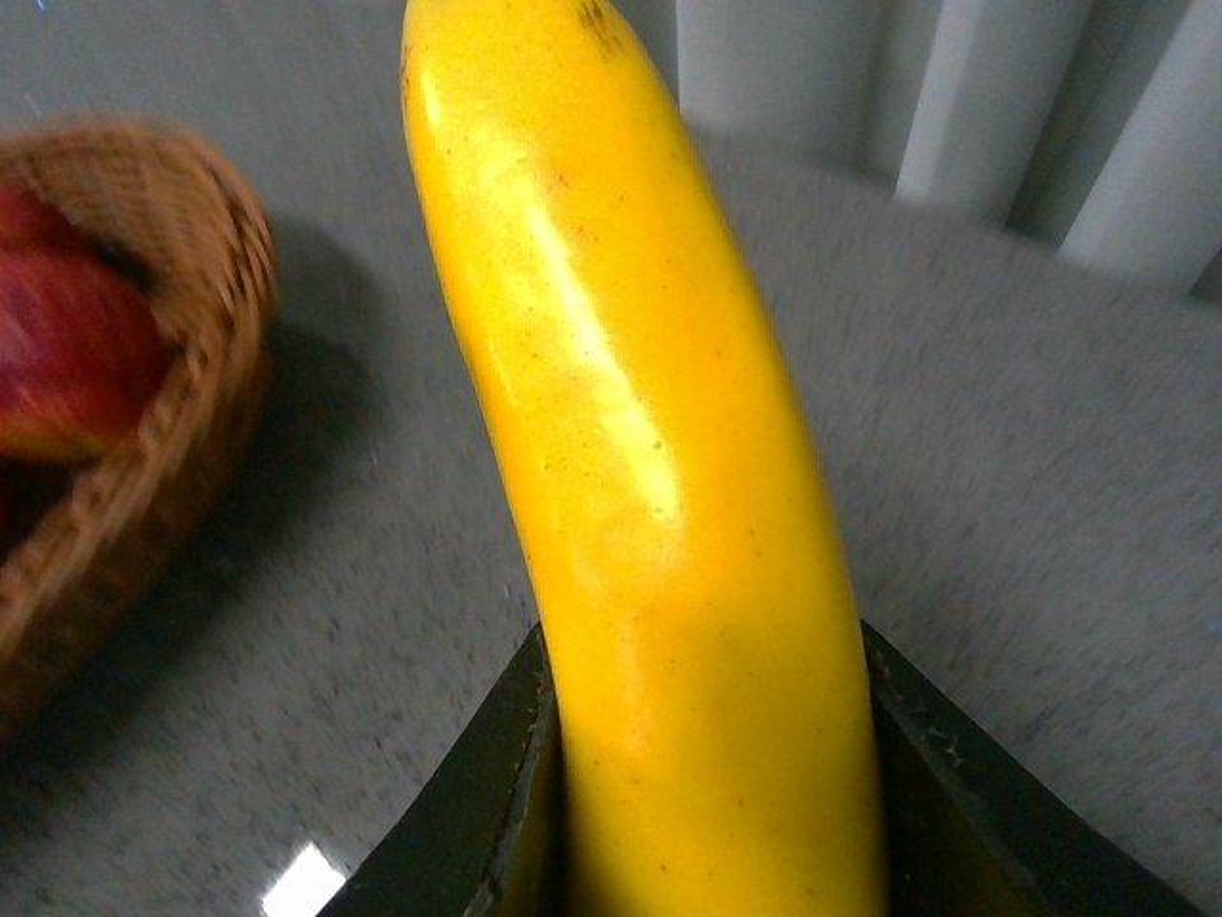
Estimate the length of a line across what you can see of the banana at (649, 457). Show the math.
Real size ≈ 3.2 cm
Opposite edges: (507, 488), (804, 424)
Size in the image = √((804 - 507)² + (488 - 424)²) = 304 px
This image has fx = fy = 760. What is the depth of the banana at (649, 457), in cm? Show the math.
Depth = focal length · real size / size in the image = 760 · 3.2 / 304 = 8.0 cm
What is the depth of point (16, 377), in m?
0.242
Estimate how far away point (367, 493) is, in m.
0.284
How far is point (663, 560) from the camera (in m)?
0.072
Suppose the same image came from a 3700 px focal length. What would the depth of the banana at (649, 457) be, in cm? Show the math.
Depth = focal length · real size / size in the image = 3700 · 3.2 / 304 = 38.9 cm
